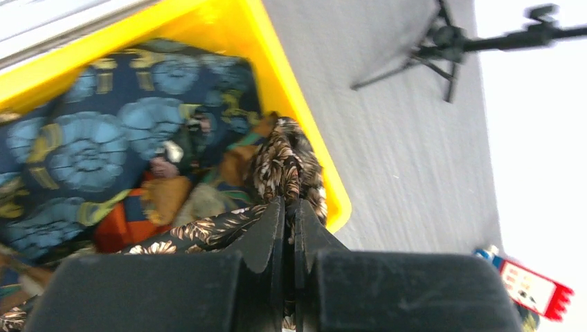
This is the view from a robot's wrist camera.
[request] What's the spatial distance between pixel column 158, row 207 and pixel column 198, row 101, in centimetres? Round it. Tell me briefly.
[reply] Around 8 centimetres.
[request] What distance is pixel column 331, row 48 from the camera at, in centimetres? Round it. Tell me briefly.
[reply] Roughly 33 centimetres from the viewpoint.
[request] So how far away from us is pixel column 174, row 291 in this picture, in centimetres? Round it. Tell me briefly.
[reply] 3 centimetres from the camera.
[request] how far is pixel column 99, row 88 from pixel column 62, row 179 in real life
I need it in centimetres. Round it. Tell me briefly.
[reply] It comes to 6 centimetres.
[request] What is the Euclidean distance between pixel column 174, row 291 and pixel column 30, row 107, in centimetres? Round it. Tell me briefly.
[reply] Roughly 23 centimetres in a straight line.
